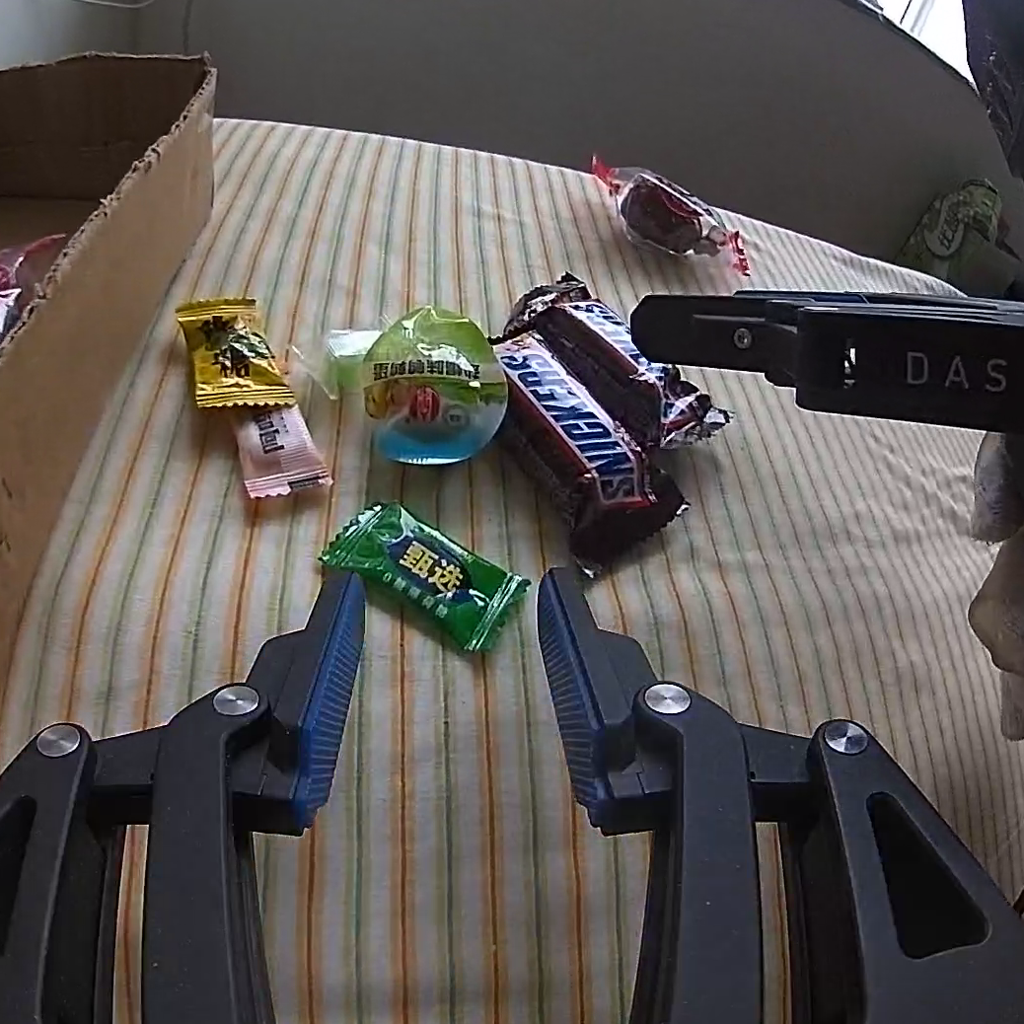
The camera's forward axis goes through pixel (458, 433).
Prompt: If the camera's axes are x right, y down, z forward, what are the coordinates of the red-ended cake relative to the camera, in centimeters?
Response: [10.0, -9.6, 25.2]

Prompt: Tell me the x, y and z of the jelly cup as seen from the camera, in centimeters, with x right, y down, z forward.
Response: [-0.6, -1.1, 16.0]

